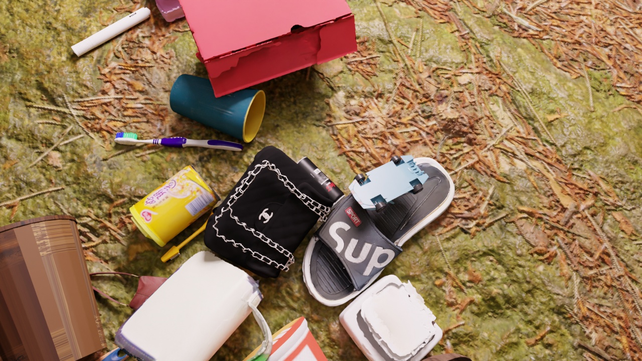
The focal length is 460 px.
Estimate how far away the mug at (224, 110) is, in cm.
66.8
